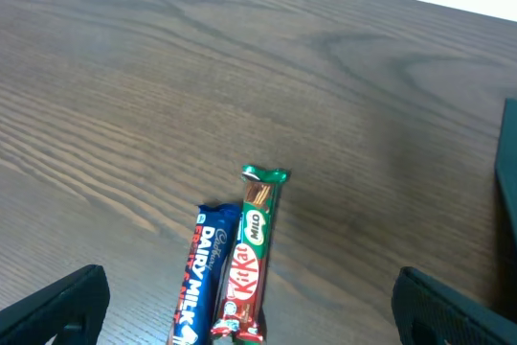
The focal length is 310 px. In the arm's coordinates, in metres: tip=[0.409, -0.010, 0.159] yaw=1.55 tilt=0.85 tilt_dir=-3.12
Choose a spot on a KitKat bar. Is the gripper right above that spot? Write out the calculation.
KitKat bar: at (243, 283)
Spot straight below the gripper: (254, 295)
Gap right in the picture ≈ -0.009 m
Gap up in the picture ≈ 0.008 m
Picture right, in the arm's axes = (cos(yaw), sin(yaw)) = (cos(1.55), sin(1.55)) = (0.021, 1.000)
Picture up, in the arm's axes = (-sin(yaw), cos(yaw)) = (-1.000, 0.021)
Move = gap right × picture right + gap up × picture up = -0.009 × (0.021, 1.000) + 0.008 × (-1.000, 0.021) = (-0.008, -0.009) m
Target = tip + move = (0.409, -0.010) + (-0.008, -0.009) = (0.401, -0.019) m
Length of the move = √((-0.008)² + (-0.009)²) = 0.012 m
Lined up (within 0.02 m)? 0.012 < 0.02, so yes
